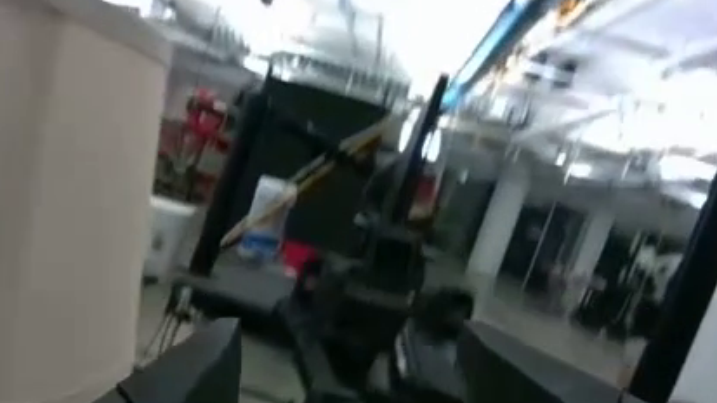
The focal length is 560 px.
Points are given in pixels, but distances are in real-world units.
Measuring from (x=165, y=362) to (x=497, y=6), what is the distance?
16.841ft

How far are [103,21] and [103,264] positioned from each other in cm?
12.1

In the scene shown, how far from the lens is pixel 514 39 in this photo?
4.793m

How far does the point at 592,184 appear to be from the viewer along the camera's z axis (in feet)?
14.733

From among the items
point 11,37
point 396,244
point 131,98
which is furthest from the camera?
point 396,244

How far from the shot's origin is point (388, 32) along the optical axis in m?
4.839

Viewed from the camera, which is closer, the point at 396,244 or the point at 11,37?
the point at 11,37

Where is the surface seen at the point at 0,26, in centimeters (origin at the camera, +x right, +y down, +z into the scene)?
(-14.2, -6.9, 21.4)

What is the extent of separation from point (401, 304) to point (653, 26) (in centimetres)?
455.7

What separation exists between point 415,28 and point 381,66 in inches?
16.11

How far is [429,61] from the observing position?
4.933 m

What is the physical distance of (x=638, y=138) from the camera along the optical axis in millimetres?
4396

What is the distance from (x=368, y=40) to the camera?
484.4 cm

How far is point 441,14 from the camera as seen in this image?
190.11 inches

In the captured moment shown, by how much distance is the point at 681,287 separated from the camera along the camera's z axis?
681mm

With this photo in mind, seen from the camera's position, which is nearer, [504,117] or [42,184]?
[42,184]

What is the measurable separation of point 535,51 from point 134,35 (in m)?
4.901

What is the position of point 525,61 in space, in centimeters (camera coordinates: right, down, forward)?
(135.1, -113.7, 488.2)

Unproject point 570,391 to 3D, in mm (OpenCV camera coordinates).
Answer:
(28, 25, 76)

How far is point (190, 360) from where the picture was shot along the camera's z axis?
0.080 meters

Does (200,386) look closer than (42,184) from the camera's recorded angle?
Yes

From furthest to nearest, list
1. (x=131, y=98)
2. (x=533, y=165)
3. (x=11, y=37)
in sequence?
1. (x=533, y=165)
2. (x=131, y=98)
3. (x=11, y=37)

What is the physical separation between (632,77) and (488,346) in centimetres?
492.4
